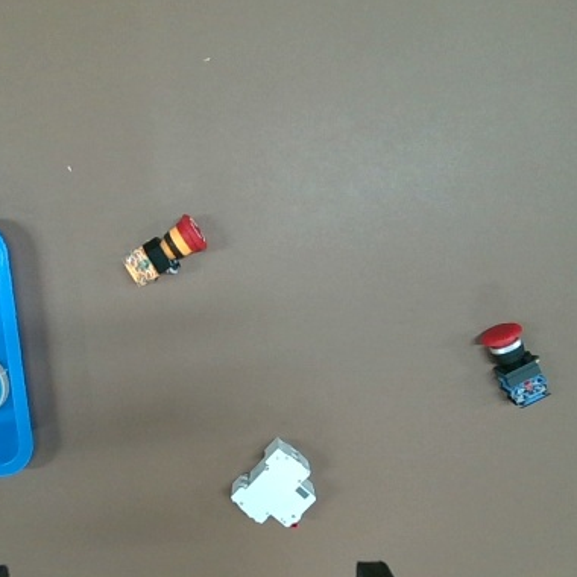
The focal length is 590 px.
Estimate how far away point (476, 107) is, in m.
0.54
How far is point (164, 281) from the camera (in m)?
0.59
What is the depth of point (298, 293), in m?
0.58
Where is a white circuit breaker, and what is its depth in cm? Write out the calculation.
Location: (277, 488)
Opposite edges: (251, 517), (306, 459)
Span in the image = sqrt((306 - 251)^2 + (517 - 459)^2) = 80 px
Actual span ≈ 8.1 cm
Distance from the camera = focal length * actual span / span in the image = 590 * 8.1 / 80 = 59.7 cm
